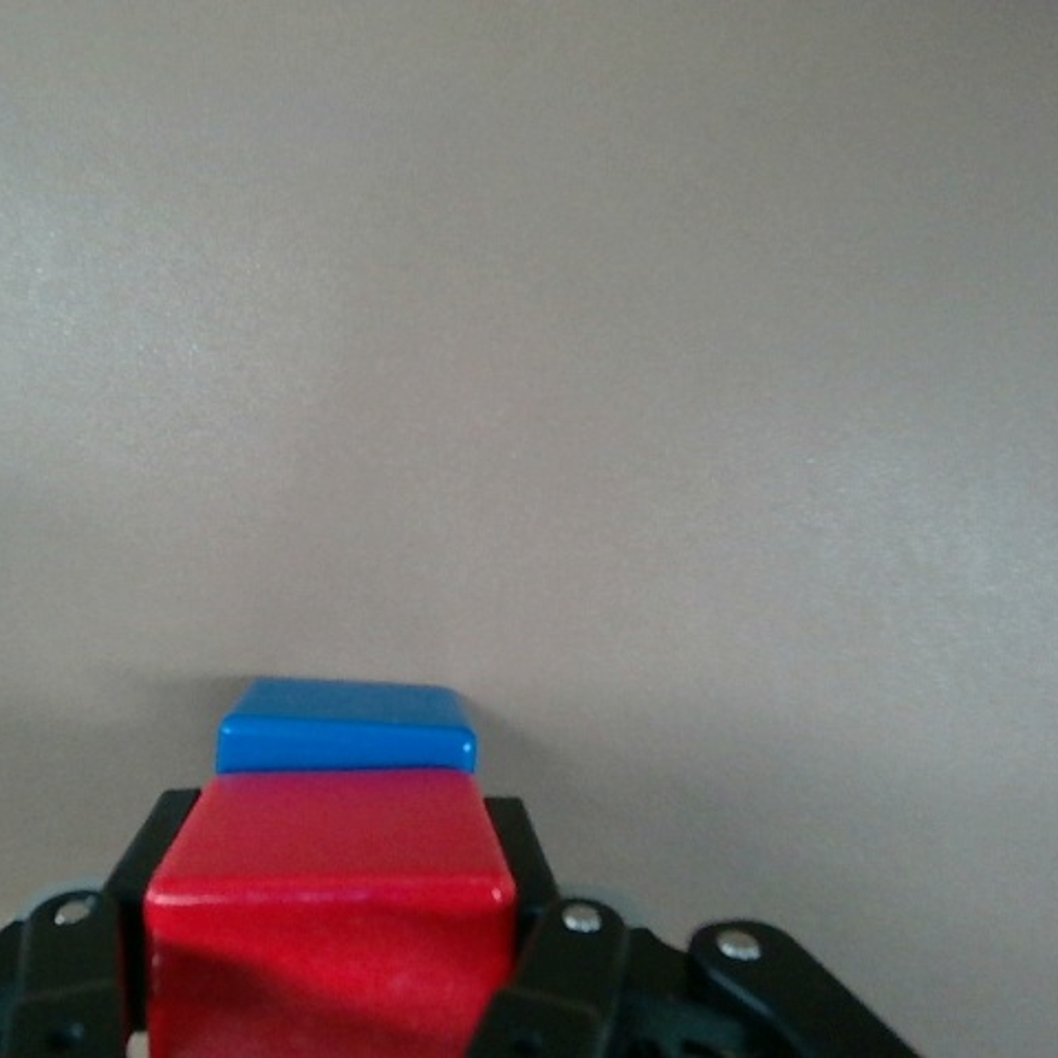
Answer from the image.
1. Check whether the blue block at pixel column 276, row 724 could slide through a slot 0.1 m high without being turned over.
yep
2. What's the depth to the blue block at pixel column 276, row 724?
0.162 m
